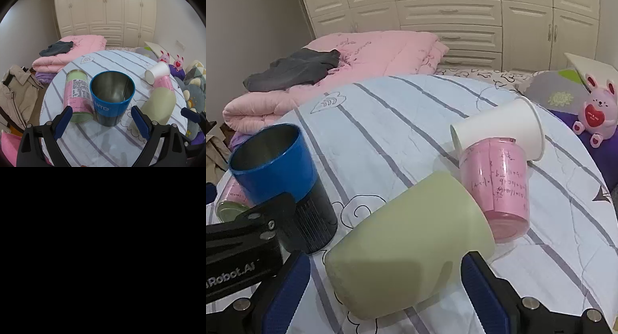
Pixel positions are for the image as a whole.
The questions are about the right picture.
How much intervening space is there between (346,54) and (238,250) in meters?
1.257

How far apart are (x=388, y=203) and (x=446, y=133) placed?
0.585 ft

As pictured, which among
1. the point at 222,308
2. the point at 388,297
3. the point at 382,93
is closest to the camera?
the point at 388,297

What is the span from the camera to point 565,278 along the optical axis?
167 millimetres

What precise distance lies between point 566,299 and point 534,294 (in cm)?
3.2

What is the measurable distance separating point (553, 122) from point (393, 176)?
0.252 meters

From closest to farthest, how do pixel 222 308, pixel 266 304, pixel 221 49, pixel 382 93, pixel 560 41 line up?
1. pixel 266 304
2. pixel 222 308
3. pixel 382 93
4. pixel 560 41
5. pixel 221 49

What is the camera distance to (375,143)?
324mm

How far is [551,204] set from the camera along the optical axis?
0.225m

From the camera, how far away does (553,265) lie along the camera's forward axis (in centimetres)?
17.9

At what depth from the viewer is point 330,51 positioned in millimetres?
1095

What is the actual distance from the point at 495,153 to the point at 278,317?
0.604 feet

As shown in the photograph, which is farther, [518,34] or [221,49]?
[221,49]

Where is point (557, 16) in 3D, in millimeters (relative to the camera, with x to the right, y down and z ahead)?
(1113, -1147, 1357)

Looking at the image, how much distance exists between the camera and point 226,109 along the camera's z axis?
0.984 metres

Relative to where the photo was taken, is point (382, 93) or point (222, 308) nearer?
point (222, 308)

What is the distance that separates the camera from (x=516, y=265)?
0.185 meters

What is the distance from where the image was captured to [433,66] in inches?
47.68

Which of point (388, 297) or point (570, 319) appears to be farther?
point (388, 297)

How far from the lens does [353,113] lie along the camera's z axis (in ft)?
1.276

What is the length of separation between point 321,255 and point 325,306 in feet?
0.174

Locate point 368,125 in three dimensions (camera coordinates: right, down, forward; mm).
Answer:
(-64, -62, 358)

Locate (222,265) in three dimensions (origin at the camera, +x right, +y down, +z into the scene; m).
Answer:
(-0.076, 0.038, 0.072)
